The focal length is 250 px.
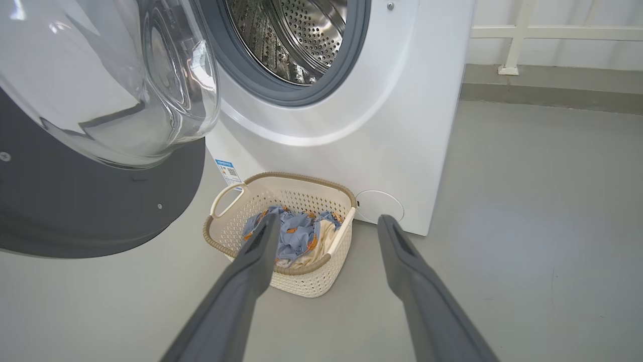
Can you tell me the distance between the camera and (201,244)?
62.1 cm

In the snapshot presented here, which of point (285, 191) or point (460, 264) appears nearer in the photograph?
point (460, 264)

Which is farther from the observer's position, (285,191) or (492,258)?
(285,191)

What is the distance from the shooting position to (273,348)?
1.356ft

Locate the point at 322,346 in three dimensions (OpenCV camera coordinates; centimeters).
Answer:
(0.4, 27.5, 40.4)

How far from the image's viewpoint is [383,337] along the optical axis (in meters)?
0.40

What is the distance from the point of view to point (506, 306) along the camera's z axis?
0.40 m

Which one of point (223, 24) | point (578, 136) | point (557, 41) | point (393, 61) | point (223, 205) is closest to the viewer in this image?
point (393, 61)

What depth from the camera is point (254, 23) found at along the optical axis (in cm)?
51.9

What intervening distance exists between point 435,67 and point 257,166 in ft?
1.45

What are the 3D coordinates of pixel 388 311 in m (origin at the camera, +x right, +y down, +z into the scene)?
(0.119, 0.230, 0.429)

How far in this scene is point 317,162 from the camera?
51.0 cm

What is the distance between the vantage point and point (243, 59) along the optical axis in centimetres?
48.2

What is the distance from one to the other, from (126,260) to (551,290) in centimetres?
91.0

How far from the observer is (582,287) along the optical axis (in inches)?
15.71

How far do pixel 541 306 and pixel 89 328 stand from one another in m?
0.86

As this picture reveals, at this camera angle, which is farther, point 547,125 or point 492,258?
point 547,125

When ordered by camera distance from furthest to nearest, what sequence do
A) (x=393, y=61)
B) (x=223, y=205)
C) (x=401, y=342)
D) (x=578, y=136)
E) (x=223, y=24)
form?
(x=578, y=136) > (x=223, y=205) > (x=223, y=24) > (x=401, y=342) > (x=393, y=61)

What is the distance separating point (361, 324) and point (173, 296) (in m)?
0.40

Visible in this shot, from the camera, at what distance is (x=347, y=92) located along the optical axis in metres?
0.40

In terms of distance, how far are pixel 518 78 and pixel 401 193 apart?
81.5 centimetres

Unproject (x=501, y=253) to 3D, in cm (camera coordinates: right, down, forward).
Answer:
(35.3, 14.5, 47.4)

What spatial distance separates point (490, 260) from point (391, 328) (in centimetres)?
23.5
